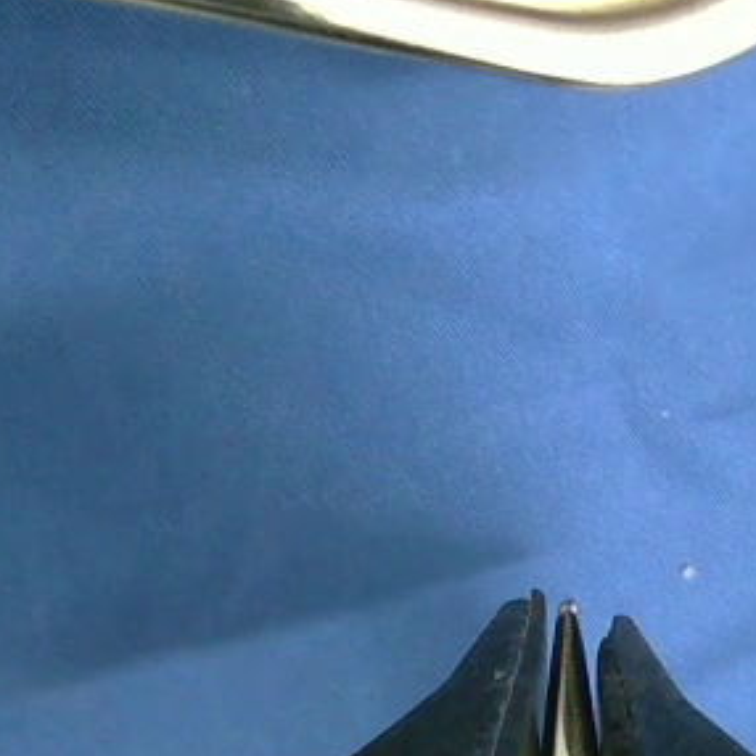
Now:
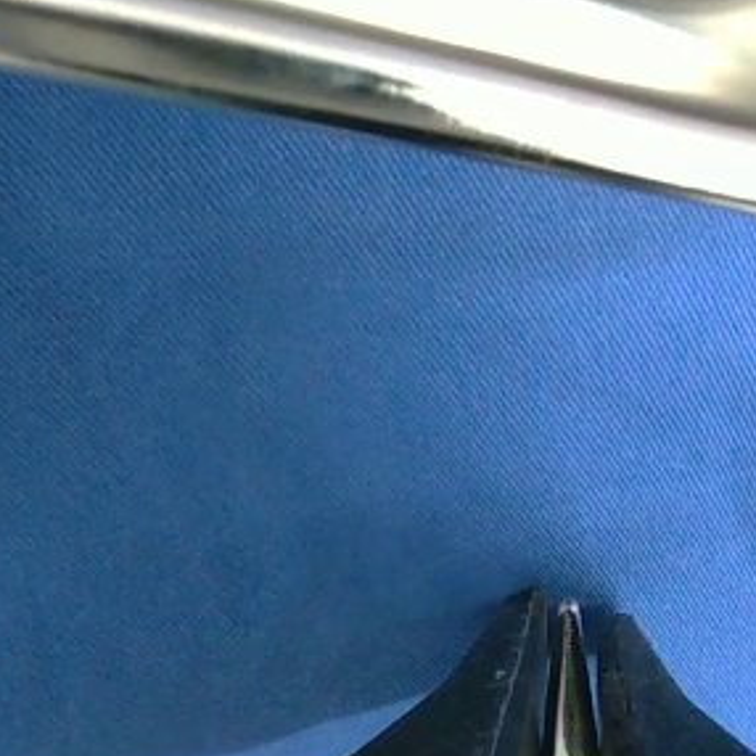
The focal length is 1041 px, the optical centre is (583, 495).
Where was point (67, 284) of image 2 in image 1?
[18, 213]
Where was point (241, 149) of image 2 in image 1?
[158, 93]
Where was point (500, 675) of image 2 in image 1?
on the gripper
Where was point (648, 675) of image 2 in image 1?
on the gripper
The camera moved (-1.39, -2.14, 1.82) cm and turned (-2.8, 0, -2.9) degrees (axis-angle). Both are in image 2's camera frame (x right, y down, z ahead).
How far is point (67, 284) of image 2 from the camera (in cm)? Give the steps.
In image 1: (18, 213)
Lens distortion: too large to triangulate
Estimated depth ≈ 9.9 cm
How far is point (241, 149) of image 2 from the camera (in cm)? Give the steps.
In image 1: (158, 93)
Lens distortion: small
Without the rotation = (158, 93) rotated by (2.8, 0, 2.9) degrees = (172, 12)
Disparity in y = 12 − 149 = -137 px
Pixels from centre = 12 − 495 = -483 px
Depth = (focal length × move down − pixels from centre × move ahead) / disparity = (1041 × (-2.14) − (-483) × 1.82) / (-137) = (-2227.74 − (-879.06)) / (-137) = -1348.68 / (-137) = 9.8 cm
